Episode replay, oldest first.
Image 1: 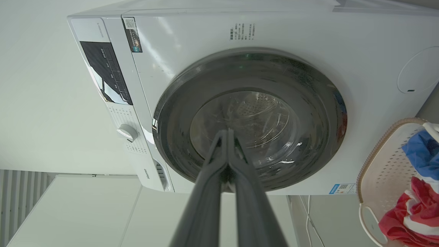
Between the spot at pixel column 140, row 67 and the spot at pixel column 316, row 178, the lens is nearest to the spot at pixel column 140, row 67.
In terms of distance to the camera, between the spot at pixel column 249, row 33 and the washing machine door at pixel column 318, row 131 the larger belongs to the washing machine door at pixel column 318, row 131.
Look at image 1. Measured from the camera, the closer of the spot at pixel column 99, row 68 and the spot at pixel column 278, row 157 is the spot at pixel column 99, row 68.
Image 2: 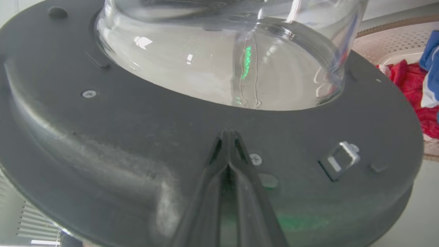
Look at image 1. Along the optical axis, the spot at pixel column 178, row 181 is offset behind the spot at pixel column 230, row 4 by 24.0 centimeters.
